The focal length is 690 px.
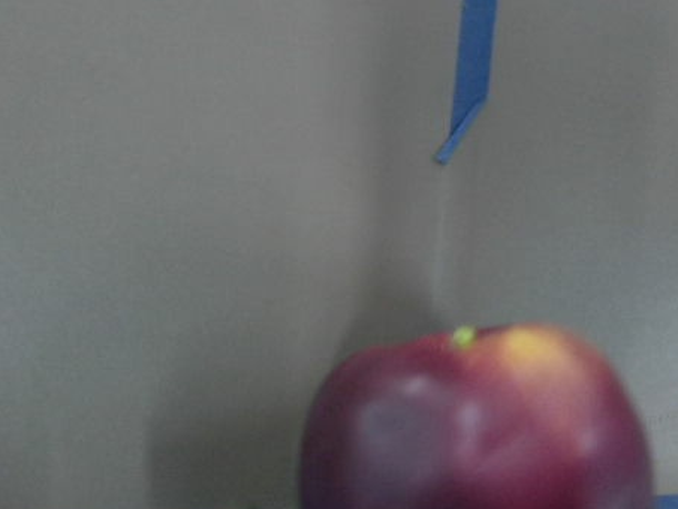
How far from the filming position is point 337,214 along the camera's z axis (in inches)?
7.08

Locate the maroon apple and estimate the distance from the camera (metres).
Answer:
(479, 487), 0.150 metres

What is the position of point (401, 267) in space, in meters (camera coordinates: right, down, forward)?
(0.017, 0.003, 0.184)

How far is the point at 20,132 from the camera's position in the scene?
16.3 cm

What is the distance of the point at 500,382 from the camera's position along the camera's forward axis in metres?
0.160

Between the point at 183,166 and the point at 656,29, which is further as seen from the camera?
the point at 656,29

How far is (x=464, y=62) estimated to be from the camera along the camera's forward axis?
0.186 metres

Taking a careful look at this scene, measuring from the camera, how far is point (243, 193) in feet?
0.571

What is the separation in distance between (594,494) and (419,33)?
0.122 m

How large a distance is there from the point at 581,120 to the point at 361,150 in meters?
0.065

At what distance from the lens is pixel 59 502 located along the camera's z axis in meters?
0.167

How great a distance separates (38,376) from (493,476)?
10.7 centimetres

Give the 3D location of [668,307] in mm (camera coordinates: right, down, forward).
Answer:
(100, 16, 204)

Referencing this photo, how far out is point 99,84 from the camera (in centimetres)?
16.6

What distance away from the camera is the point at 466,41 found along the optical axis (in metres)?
0.186

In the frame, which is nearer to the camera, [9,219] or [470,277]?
[9,219]

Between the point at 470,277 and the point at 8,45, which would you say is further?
the point at 470,277

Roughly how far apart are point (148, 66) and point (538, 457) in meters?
0.127
